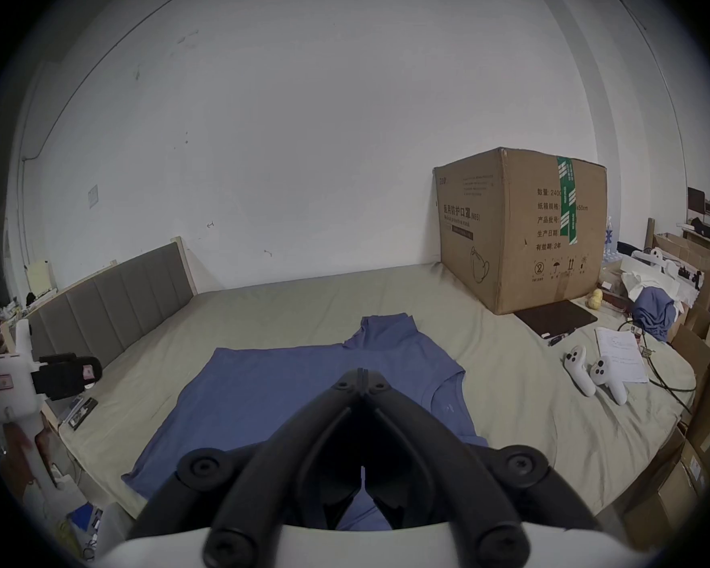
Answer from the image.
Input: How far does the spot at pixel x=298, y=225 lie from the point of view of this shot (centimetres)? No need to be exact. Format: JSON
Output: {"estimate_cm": 113}
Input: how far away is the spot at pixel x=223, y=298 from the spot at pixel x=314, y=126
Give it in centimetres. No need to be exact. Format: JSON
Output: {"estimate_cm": 100}
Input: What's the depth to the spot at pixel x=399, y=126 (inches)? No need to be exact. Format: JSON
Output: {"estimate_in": 37}
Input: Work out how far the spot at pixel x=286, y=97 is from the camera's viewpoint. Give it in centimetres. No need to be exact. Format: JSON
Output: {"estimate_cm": 87}
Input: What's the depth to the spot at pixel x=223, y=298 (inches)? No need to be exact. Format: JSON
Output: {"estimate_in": 43}
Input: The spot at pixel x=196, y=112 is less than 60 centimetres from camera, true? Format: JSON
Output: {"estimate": false}
